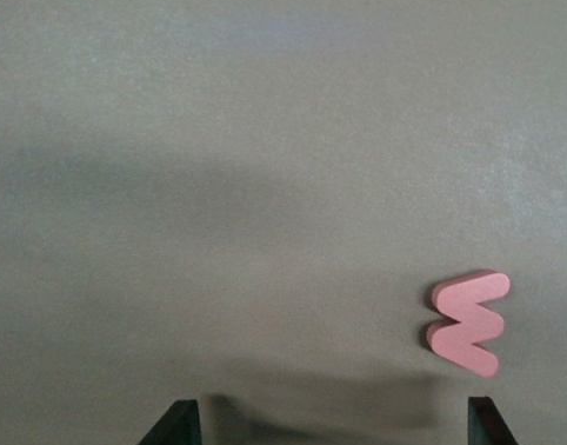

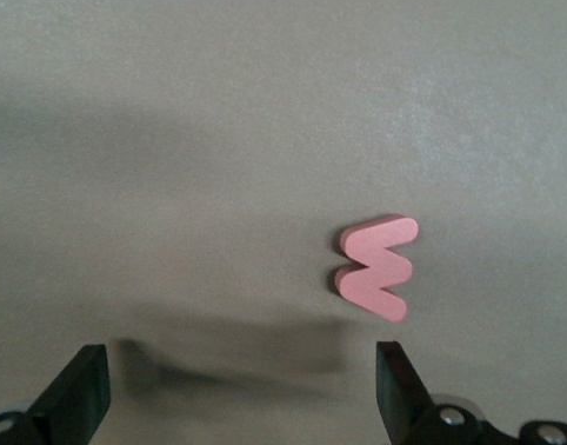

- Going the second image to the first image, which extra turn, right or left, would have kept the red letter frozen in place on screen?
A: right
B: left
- A
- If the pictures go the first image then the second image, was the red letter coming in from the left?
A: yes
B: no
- B
